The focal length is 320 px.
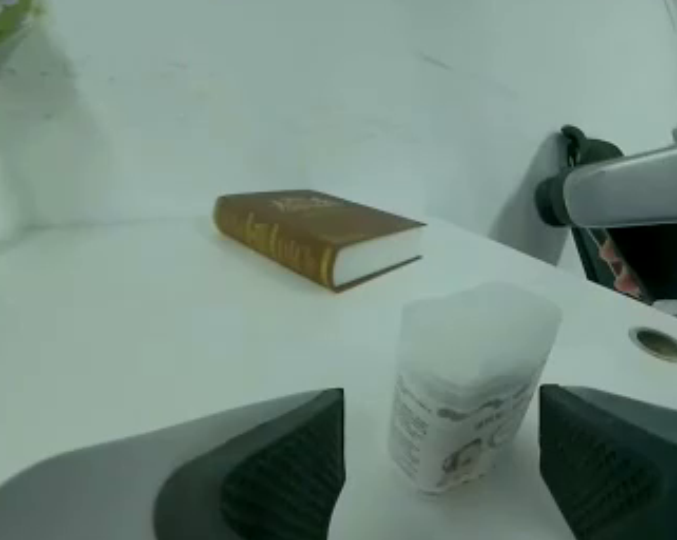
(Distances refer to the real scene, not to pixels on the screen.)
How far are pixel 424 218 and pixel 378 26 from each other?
0.38 meters

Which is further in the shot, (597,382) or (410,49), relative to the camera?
(410,49)

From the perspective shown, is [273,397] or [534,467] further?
[273,397]

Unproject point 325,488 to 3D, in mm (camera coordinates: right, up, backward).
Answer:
(-7, -62, -86)

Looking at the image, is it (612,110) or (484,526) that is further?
(612,110)

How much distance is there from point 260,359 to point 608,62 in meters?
1.49

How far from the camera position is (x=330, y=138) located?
0.52 metres

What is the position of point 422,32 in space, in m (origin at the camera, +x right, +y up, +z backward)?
(0.131, 0.448, -0.493)

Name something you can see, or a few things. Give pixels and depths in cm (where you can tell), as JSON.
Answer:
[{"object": "table", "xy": [85, 323]}, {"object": "cotton swab container", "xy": [469, 374], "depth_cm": 9.9}]

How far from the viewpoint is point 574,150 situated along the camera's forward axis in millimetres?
733

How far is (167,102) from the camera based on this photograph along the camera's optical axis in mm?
401

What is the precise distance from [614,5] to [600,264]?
110.1 centimetres

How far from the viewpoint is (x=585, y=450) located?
5.6cm

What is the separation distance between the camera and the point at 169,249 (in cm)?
37.2

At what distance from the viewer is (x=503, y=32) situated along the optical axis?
555mm

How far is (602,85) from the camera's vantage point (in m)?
0.81

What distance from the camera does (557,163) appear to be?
2.778 feet

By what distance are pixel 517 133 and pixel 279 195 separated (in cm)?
65.7
